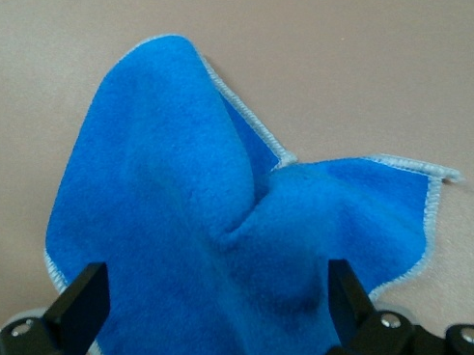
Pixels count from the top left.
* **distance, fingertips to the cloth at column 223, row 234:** 31mm
